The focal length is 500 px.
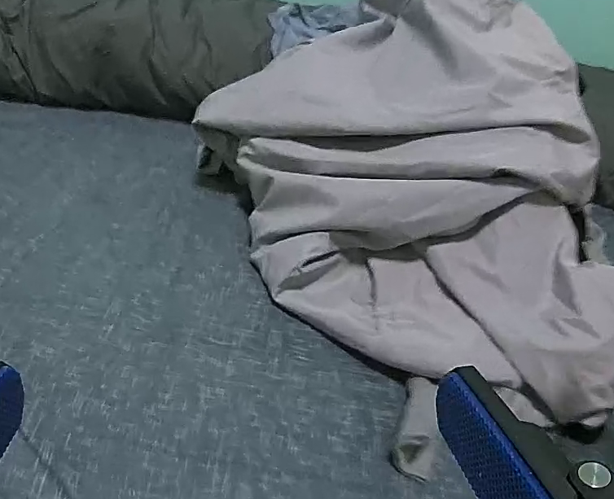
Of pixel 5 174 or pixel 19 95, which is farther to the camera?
pixel 19 95

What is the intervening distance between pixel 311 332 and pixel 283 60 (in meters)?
0.288

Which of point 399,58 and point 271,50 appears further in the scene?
point 271,50

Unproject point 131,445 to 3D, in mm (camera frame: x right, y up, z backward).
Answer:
(-118, -140, -317)

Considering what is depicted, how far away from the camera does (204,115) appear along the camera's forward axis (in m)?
0.508

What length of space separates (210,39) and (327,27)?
18.1 cm

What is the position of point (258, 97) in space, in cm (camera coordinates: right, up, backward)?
(-4.8, 15.6, -49.5)

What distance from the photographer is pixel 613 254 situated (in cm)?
68.8

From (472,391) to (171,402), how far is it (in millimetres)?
295

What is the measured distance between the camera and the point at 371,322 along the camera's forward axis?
0.420 meters

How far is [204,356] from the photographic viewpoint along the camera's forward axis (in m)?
0.397

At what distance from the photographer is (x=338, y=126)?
18.25 inches

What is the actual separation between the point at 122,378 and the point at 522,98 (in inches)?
17.62

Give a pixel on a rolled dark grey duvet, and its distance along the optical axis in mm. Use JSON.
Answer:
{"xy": [81, 29], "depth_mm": 595}

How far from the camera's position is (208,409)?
0.359 metres

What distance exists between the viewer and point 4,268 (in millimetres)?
409

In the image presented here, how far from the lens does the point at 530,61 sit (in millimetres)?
480

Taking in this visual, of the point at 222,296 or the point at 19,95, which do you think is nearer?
the point at 222,296
